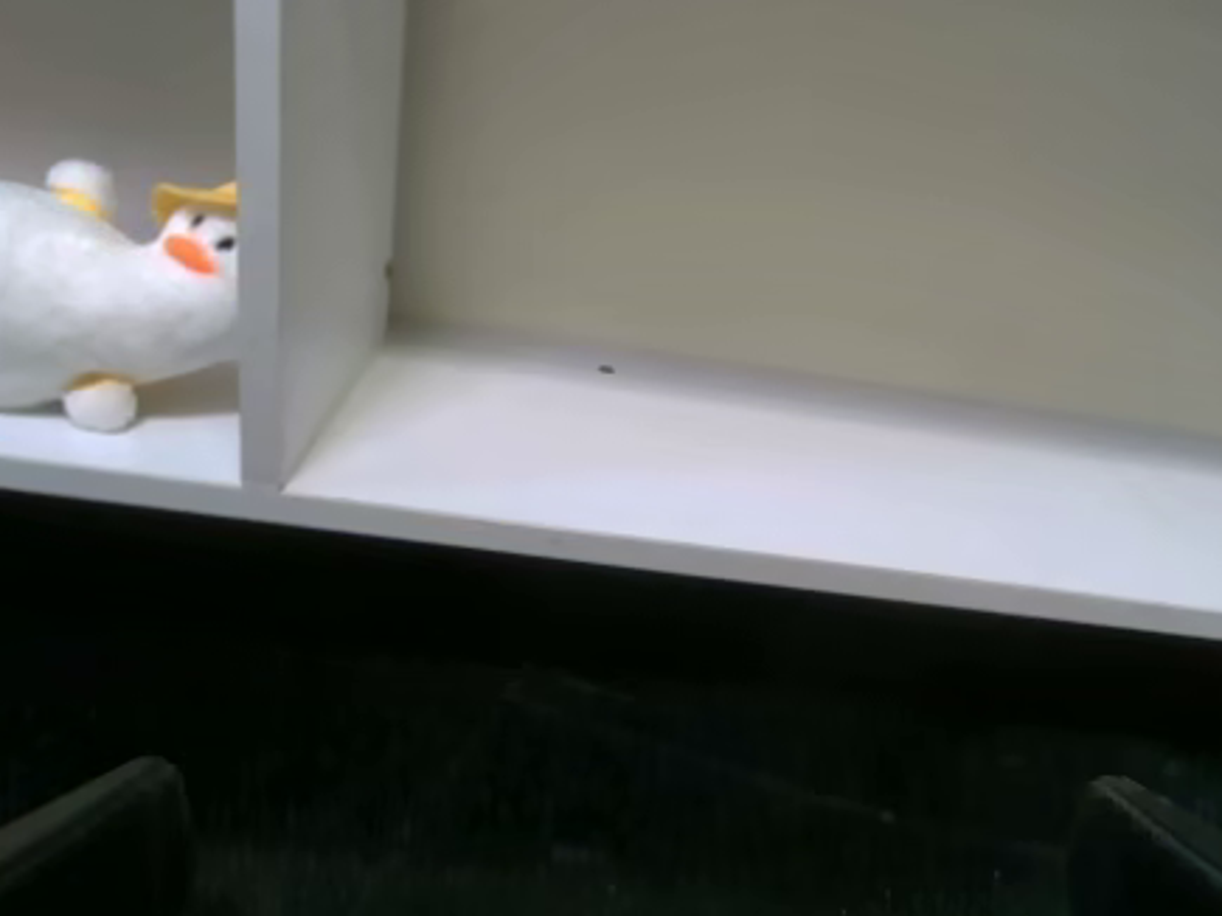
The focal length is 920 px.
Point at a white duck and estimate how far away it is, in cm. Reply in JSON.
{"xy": [63, 313], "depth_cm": 29.2}
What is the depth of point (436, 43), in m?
0.414
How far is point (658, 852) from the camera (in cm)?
30.6
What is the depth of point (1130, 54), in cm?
42.5
